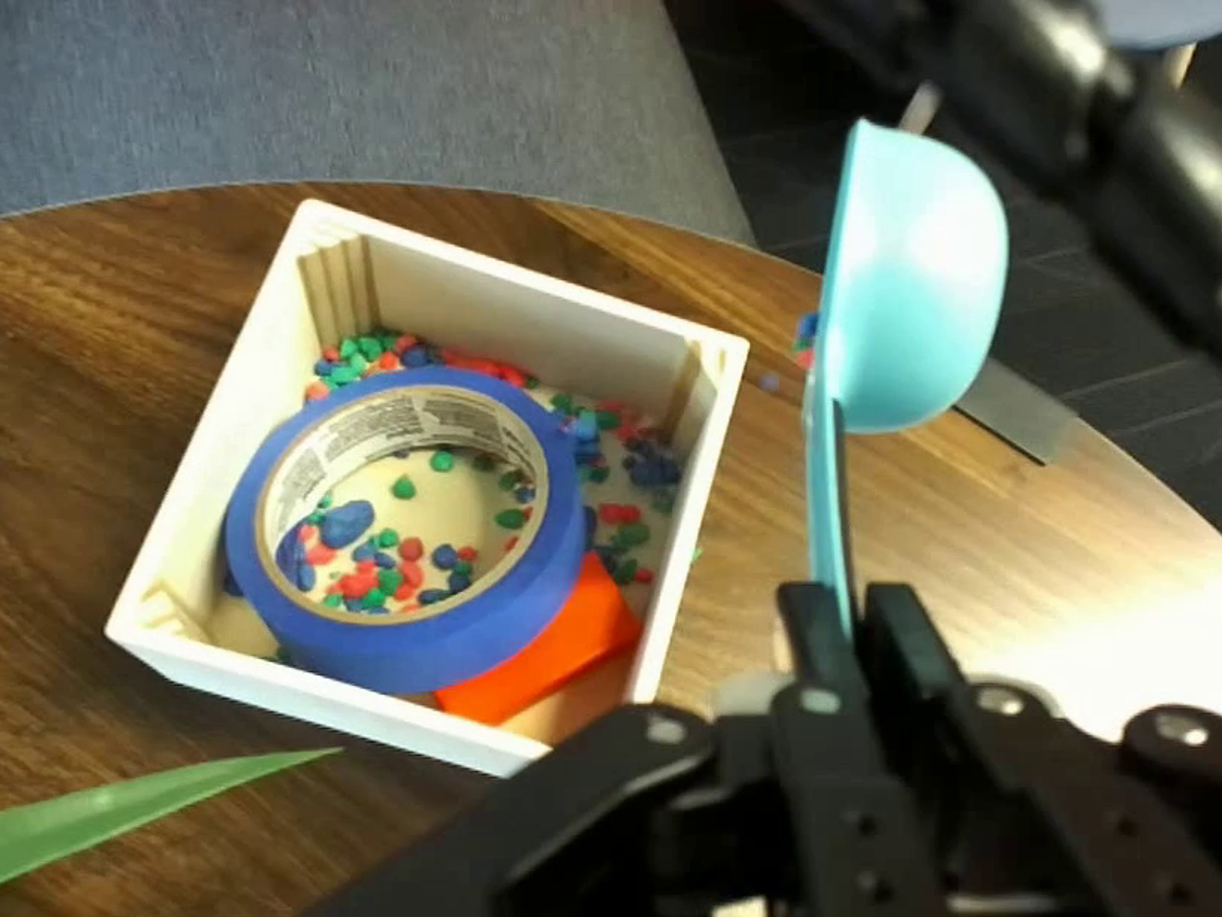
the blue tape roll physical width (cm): 9
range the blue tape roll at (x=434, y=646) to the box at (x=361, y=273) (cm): 12
